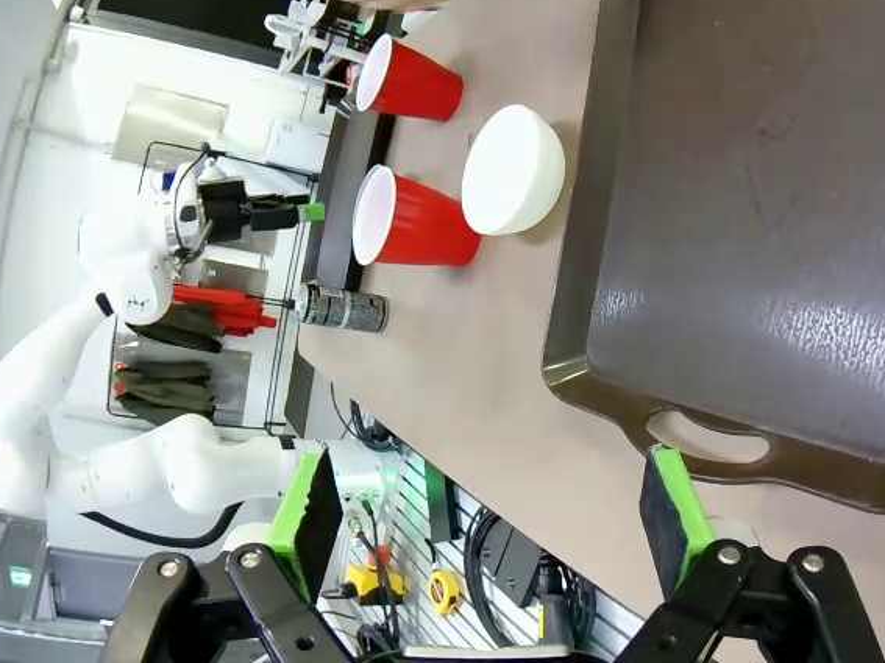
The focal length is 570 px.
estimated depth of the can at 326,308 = 0.692 metres.
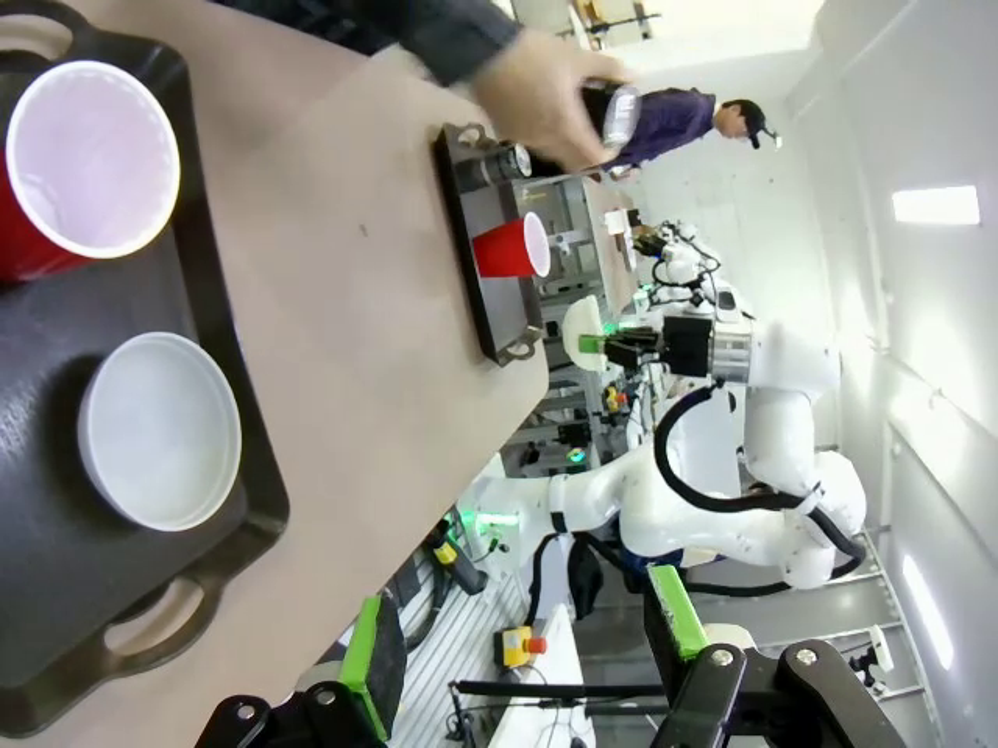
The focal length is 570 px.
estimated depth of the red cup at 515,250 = 0.926 metres.
